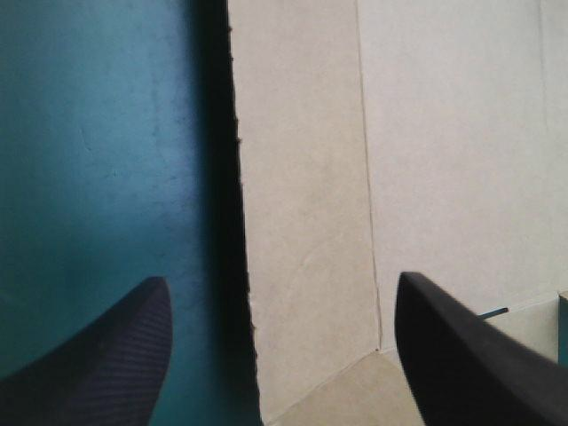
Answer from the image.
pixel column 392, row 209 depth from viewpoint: 26.9 cm
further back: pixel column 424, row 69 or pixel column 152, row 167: pixel column 424, row 69
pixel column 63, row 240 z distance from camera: 18.7 cm
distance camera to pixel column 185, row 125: 20.9 cm
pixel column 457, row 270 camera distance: 29.4 cm
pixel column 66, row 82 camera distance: 18.5 cm
